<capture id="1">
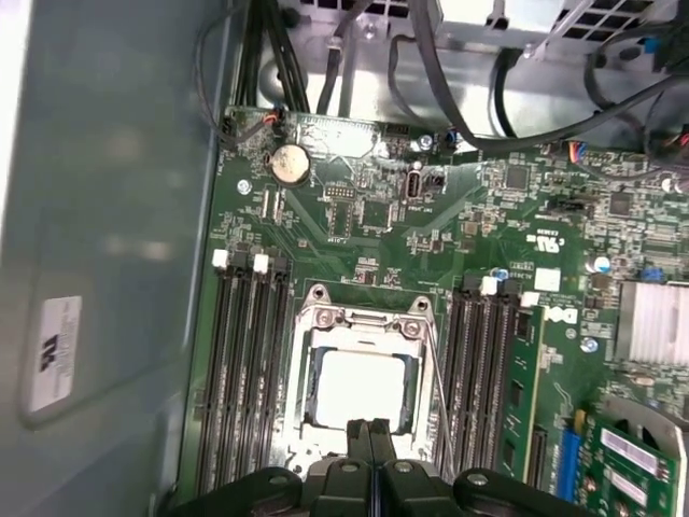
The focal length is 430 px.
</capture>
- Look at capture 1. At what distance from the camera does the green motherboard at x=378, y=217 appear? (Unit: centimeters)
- around 23.1 cm
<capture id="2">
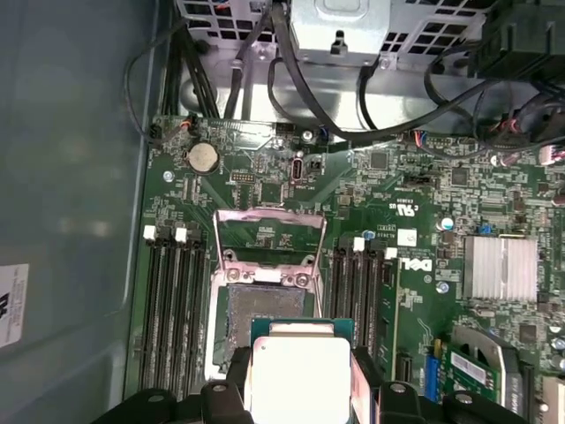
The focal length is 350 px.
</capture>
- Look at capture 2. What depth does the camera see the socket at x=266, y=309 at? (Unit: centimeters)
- around 23.5 cm
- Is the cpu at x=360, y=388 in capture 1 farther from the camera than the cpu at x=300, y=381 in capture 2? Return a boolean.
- true
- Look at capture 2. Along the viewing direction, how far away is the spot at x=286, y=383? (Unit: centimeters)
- around 15.0 cm
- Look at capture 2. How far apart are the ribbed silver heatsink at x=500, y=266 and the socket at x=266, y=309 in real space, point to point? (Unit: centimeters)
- around 15.9 cm
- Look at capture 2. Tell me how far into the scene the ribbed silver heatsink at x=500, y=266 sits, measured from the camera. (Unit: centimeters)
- around 23.1 cm
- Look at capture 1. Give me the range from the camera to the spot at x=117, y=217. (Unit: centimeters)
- around 14.2 cm
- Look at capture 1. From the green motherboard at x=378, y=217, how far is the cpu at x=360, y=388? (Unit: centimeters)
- around 9.1 cm
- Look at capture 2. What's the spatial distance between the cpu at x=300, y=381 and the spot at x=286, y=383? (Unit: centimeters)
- around 0.6 cm
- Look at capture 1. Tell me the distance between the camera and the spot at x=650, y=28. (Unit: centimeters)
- around 21.9 cm
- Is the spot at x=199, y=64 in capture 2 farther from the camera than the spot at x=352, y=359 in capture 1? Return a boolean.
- true
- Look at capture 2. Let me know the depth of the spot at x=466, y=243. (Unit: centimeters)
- around 24.2 cm
